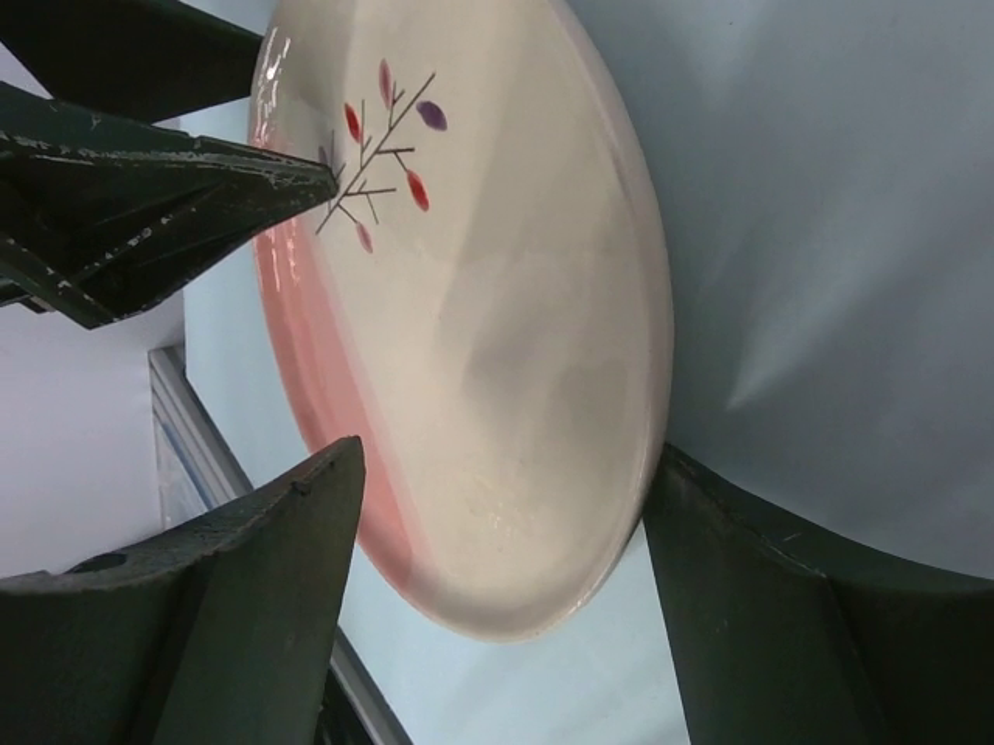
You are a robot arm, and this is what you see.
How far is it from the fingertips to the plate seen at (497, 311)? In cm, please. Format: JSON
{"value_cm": 3.7}
